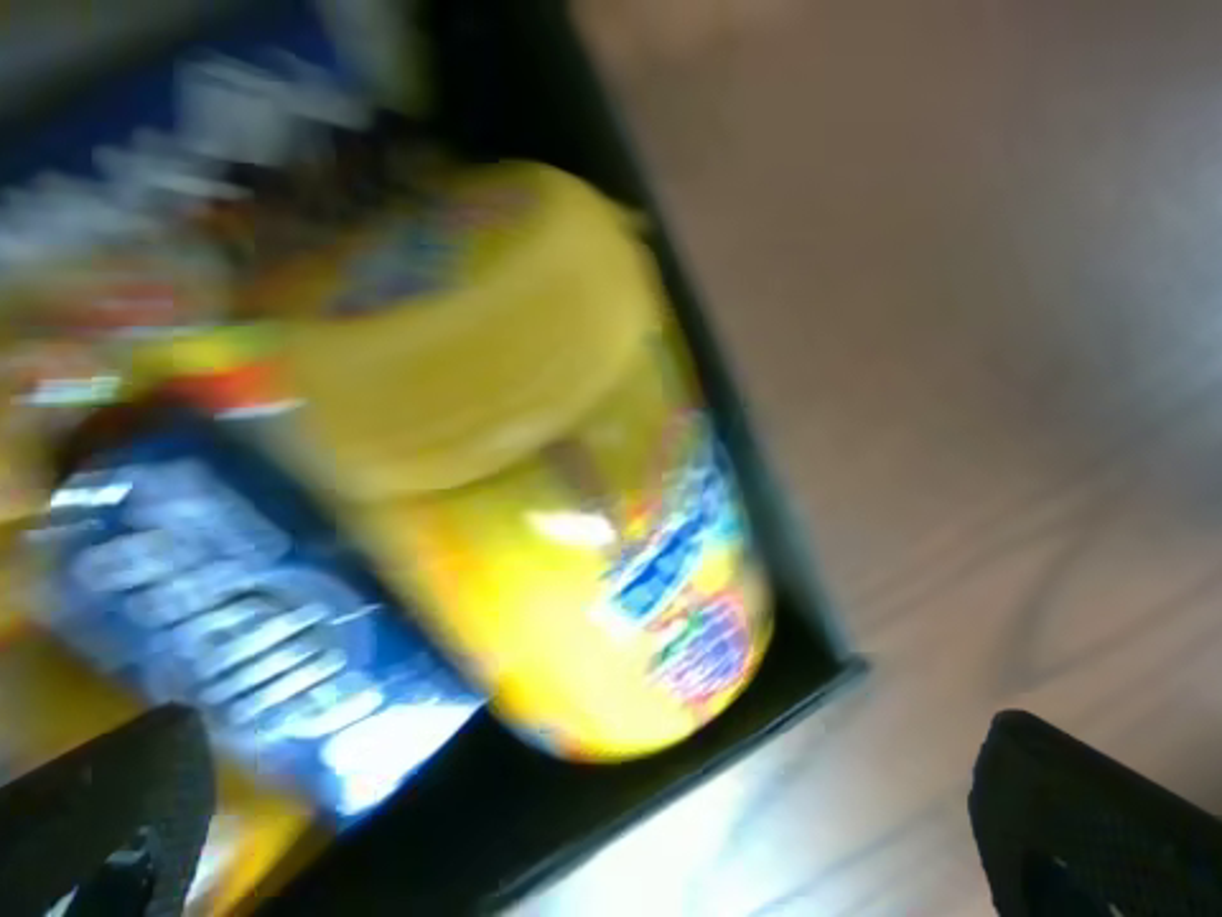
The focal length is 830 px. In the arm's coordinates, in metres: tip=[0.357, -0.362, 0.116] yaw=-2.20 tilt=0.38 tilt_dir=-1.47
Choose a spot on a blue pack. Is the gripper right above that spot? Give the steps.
Blue pack: at (215, 599)
Where the gripper would land: (517, 638)
Gap right in the picture ≈ -0.045 m
Gap up in the picture ≈ 0.001 m
Picture right, in the arm's axes = (cos(yaw), sin(yaw)) = (cos(-2.20), sin(-2.20)) = (-0.589, -0.808)
Picture up, in the arm's axes = (-sin(yaw), cos(yaw)) = (0.808, -0.589)
Move = gap right * picture right + gap up * picture up = -0.045 * (-0.589, -0.808) + 0.001 * (0.808, -0.589) = (0.027, 0.036) m
Target = tip + move = (0.357, -0.362) + (0.027, 0.036) = (0.384, -0.326) m
Length of the move = sqrt(0.027^2 + 0.036^2) = 0.045 m
Lined up (within 0.02 m)? 0.045 >= 0.02, so no
